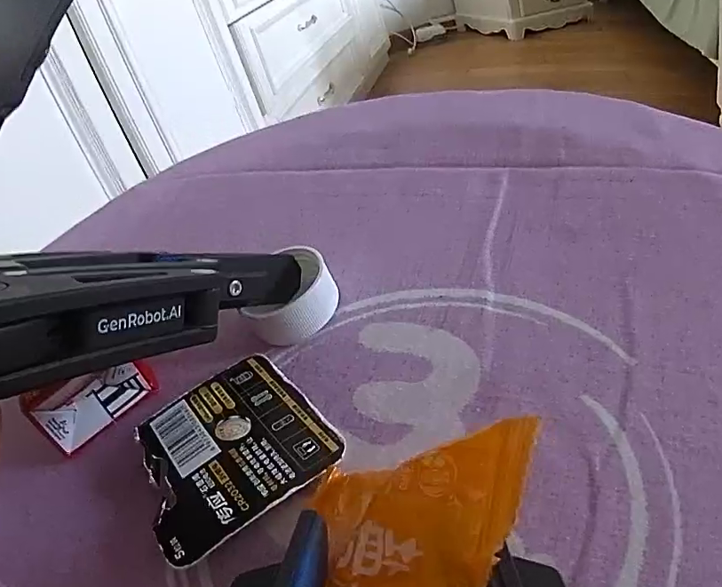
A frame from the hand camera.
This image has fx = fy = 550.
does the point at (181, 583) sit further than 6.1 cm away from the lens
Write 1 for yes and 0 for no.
1
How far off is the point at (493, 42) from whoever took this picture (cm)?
228.7 cm
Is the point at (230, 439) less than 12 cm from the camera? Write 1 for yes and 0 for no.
0
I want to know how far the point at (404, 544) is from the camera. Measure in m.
0.100 m
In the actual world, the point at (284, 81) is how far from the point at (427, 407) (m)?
1.323 m
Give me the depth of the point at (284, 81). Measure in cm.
132.9 cm
